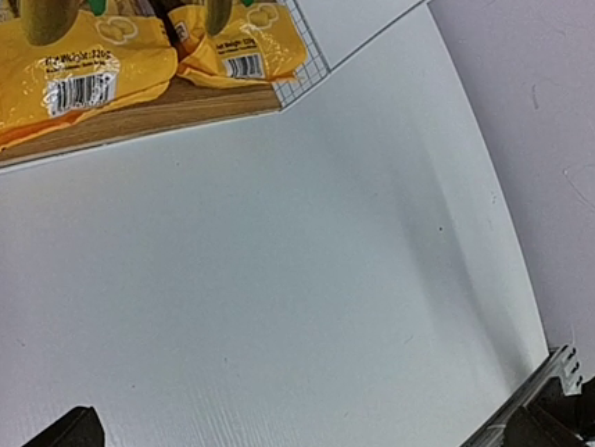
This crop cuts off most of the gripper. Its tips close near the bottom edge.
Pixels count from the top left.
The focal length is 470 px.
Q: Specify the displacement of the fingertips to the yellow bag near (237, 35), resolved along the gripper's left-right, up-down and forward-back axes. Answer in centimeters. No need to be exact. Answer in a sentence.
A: The displacement from the fingertips to the yellow bag near (237, 35) in the end-effector frame is 6 cm left, 5 cm up and 32 cm forward.
